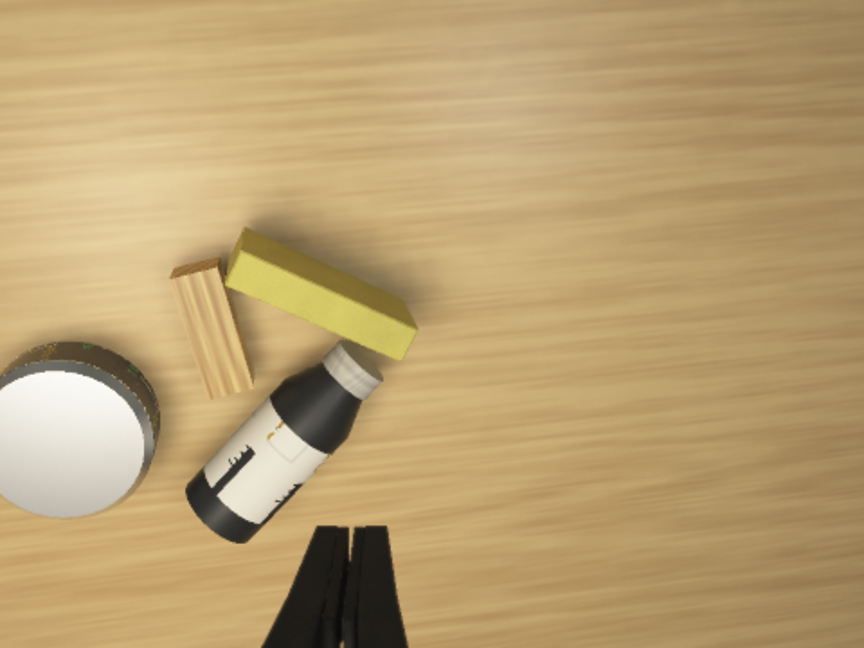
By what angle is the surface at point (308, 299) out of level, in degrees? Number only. 0
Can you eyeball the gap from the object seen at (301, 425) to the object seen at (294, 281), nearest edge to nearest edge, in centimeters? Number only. 1
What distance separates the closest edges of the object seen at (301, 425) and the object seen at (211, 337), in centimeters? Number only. 1
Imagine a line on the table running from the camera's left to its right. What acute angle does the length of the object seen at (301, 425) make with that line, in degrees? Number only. 46
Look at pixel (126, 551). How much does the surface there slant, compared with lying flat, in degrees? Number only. 0
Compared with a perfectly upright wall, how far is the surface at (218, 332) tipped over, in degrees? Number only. 90
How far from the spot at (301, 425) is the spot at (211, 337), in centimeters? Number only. 6
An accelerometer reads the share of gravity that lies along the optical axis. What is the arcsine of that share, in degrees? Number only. 69
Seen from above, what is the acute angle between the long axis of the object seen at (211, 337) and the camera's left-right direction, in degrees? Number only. 78
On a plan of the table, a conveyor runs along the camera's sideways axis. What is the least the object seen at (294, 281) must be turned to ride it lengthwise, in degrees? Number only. 28
